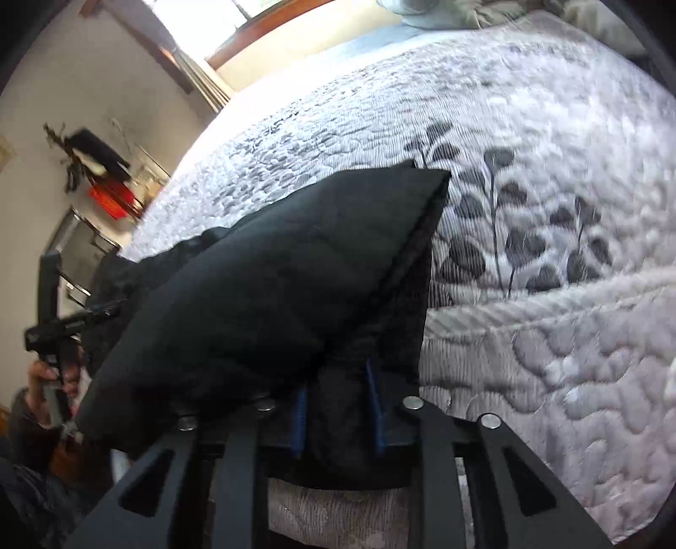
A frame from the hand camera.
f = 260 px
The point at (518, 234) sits 10.6cm from the camera.
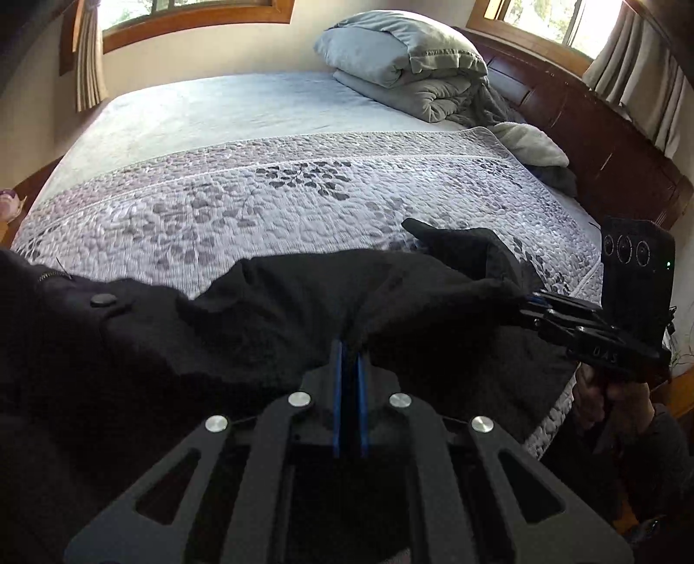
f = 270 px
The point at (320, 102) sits 78.9cm from the camera.
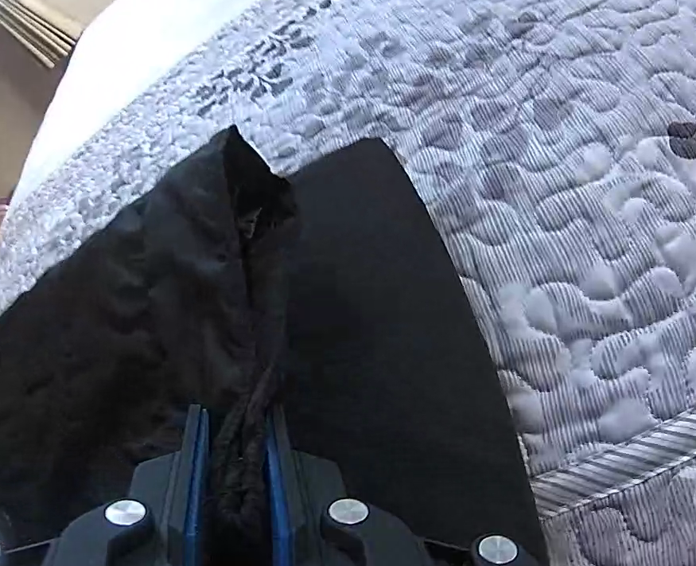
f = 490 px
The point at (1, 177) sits 216.6cm from the camera.
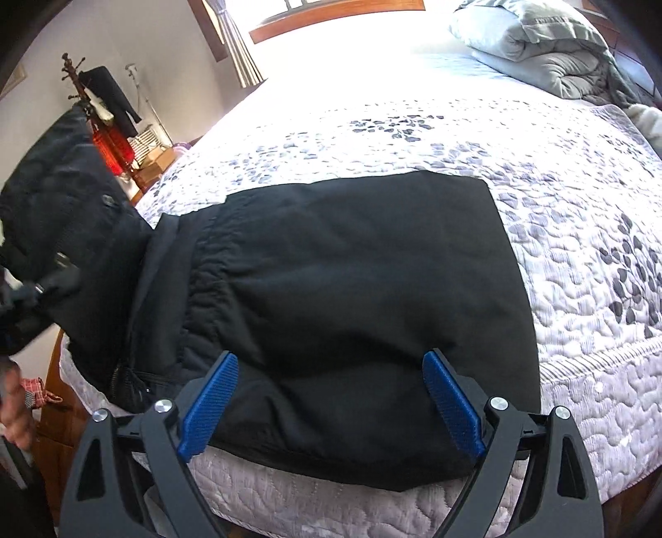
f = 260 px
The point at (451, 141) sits 31.1cm from the camera.
